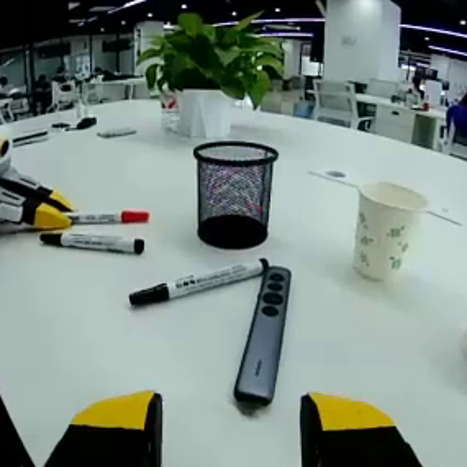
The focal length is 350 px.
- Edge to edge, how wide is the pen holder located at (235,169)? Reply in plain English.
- 7.3 centimetres
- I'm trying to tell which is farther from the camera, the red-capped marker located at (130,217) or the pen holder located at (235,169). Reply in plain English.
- Probably the red-capped marker.
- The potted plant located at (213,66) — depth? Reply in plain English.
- Roughly 73.8 centimetres from the viewpoint.
